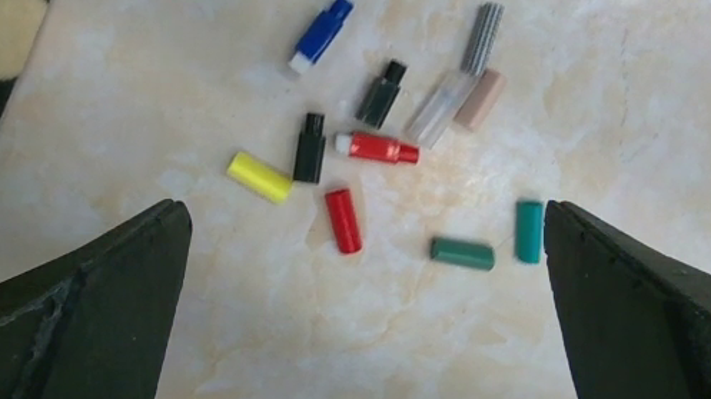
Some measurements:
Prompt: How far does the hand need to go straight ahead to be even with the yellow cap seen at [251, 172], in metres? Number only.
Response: 0.094

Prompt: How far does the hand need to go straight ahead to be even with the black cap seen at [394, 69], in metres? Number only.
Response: 0.134

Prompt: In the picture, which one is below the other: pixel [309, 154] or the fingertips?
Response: the fingertips

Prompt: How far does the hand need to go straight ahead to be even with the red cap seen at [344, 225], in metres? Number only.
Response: 0.079

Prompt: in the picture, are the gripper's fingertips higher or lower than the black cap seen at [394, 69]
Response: lower

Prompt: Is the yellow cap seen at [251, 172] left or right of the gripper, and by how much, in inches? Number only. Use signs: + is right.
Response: -2.1

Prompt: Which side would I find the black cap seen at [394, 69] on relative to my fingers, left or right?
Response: right

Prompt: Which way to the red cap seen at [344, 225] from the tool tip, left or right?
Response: left

